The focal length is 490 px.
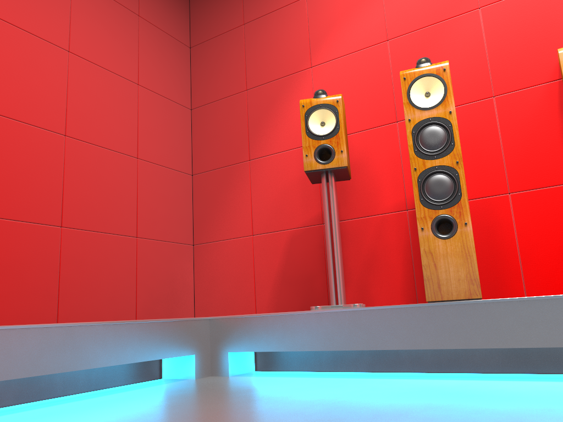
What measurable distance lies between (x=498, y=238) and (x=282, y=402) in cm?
146

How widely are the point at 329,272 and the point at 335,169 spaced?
18.7 inches

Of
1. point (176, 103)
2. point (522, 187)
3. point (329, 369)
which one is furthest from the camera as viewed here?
point (176, 103)

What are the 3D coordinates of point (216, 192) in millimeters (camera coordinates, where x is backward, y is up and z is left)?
(-3307, 129, 438)

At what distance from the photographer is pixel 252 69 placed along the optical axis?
3307 millimetres

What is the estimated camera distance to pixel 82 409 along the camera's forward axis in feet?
4.70

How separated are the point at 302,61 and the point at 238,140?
0.66 metres

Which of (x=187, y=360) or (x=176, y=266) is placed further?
(x=176, y=266)

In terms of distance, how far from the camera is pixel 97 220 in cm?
271

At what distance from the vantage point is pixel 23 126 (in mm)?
2424

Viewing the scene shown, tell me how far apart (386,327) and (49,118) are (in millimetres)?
1999

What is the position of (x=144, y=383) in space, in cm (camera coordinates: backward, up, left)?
(-200, -71, 56)

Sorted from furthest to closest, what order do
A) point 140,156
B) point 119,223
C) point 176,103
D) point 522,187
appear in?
point 176,103
point 140,156
point 119,223
point 522,187

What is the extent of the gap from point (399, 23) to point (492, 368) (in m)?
1.94

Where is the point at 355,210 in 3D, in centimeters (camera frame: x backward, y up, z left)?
(-274, 0, -42)

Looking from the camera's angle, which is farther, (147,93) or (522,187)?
(147,93)

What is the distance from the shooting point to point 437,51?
2625mm

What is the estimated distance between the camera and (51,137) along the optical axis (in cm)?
255

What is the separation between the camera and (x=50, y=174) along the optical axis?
2510mm

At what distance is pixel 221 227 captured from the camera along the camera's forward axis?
3.24 m

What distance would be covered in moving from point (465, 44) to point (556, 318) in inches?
63.7

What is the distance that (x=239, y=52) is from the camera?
3.39 meters

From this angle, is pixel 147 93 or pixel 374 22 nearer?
pixel 374 22
